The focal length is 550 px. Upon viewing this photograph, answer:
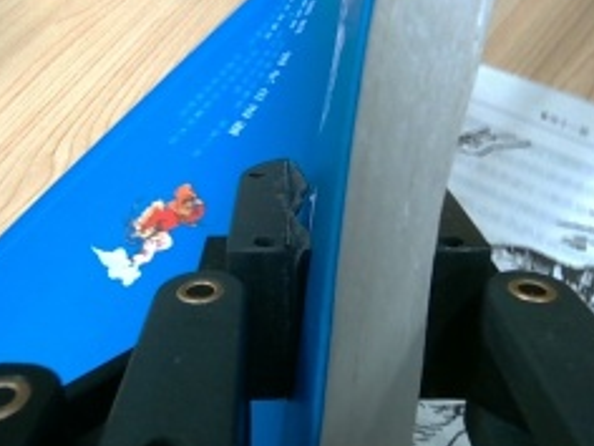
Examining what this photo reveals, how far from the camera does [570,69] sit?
19.5 cm

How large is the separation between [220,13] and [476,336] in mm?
216

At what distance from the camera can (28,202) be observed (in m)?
0.217

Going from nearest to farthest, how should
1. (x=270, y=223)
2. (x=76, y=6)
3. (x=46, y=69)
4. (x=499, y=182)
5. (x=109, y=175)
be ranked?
(x=270, y=223) < (x=499, y=182) < (x=109, y=175) < (x=46, y=69) < (x=76, y=6)

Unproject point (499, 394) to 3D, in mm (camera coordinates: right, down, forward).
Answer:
(28, 23, 74)

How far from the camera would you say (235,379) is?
61 millimetres

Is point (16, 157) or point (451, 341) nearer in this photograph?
point (451, 341)

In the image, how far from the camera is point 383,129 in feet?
0.225

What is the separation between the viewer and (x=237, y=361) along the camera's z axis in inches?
2.50

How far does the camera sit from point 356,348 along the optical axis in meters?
0.071

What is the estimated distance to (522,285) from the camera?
0.078m

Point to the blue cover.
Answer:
(144, 233)

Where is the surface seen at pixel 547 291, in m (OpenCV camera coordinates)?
(0.035, 0.010, 0.077)

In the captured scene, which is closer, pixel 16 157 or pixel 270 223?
pixel 270 223

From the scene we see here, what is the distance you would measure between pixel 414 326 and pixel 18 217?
0.189 metres

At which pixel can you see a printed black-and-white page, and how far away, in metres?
(582, 210), 0.167 metres

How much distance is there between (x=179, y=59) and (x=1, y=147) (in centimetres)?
8.7

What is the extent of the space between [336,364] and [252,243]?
2.3 cm

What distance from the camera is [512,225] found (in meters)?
0.169
